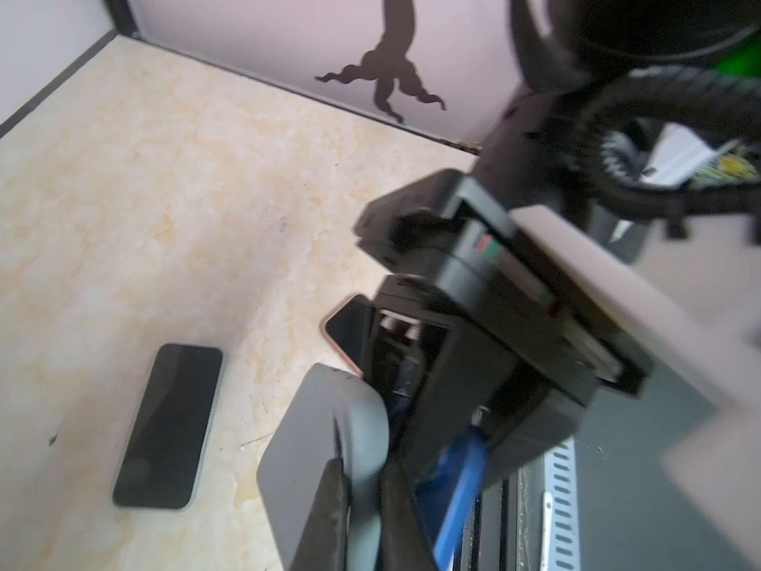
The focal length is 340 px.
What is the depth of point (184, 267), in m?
0.430
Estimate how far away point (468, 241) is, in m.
0.088
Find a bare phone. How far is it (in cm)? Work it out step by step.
Pixel: (167, 442)
Opposite edges: (136, 419), (206, 435)
Size in the image = √((206 − 136)² + (435 − 419)²) = 72 px
Physical size ≈ 7.2 cm
Depth = focal length × physical size / size in the image = 340 × 7.2 / 72 = 34.0 cm
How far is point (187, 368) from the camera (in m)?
0.370
